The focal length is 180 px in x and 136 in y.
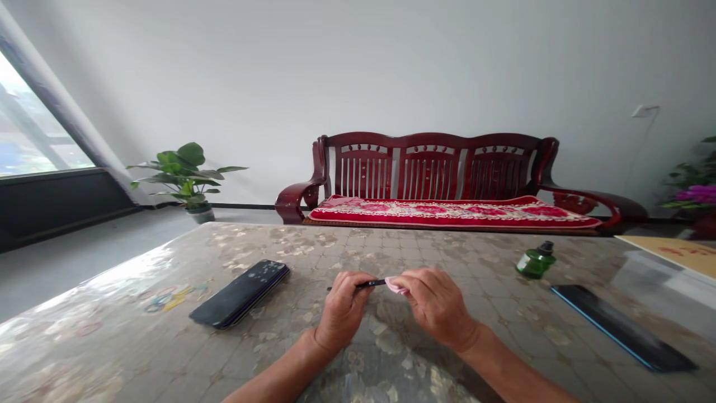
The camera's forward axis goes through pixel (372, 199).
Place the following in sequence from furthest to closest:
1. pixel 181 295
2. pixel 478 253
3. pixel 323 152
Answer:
pixel 323 152, pixel 478 253, pixel 181 295

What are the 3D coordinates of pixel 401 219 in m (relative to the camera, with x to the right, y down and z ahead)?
(0.159, 0.145, 0.955)

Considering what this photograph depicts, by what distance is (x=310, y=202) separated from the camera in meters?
1.222

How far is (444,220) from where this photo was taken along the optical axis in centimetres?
95.9

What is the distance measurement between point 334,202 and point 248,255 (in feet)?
2.485

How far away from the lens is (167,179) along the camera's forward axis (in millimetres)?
1379

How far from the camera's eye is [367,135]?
1.330 metres

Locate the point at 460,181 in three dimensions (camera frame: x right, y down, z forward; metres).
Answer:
(0.695, -0.186, 1.377)

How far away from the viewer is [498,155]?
1.306 meters

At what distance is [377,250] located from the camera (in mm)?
534

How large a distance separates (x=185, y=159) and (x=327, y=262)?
1.731 m

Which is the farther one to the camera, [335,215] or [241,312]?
[335,215]

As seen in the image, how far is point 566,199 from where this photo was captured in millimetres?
1138

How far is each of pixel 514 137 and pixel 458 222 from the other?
0.998m

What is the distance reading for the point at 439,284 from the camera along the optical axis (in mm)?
243

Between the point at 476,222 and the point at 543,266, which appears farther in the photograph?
the point at 476,222

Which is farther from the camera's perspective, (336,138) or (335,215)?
(336,138)

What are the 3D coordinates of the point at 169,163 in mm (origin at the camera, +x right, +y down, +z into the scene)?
(-1452, -340, 1261)

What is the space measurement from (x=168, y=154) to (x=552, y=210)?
2823 millimetres

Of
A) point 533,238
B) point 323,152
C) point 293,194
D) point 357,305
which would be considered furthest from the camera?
point 323,152

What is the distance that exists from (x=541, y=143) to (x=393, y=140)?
104.7 cm

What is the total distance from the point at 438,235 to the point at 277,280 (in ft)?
1.641

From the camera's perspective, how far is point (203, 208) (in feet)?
5.249
